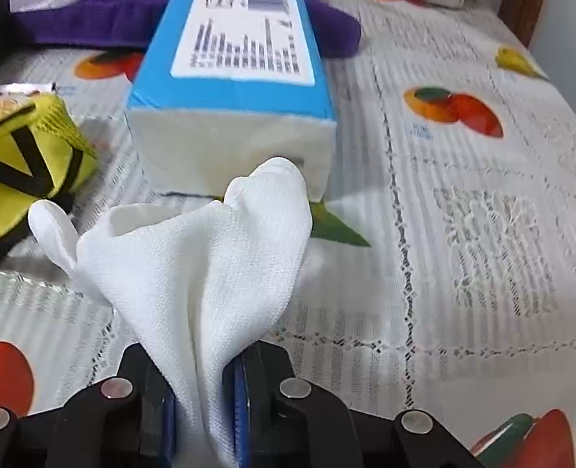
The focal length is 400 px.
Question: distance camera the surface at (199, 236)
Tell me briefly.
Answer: Close to 109 mm.

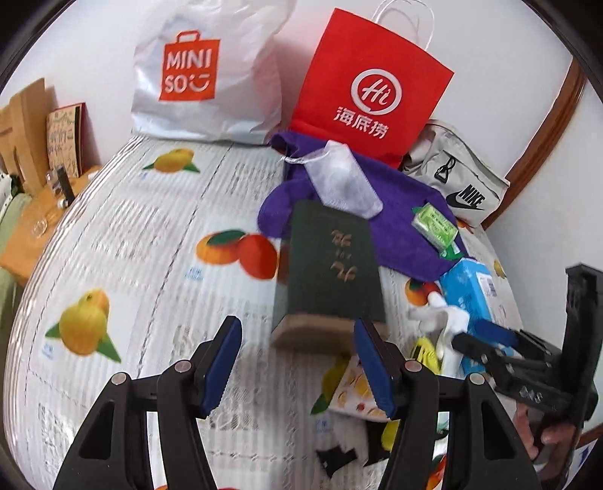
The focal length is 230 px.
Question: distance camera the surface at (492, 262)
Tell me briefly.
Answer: Close to 441 mm.

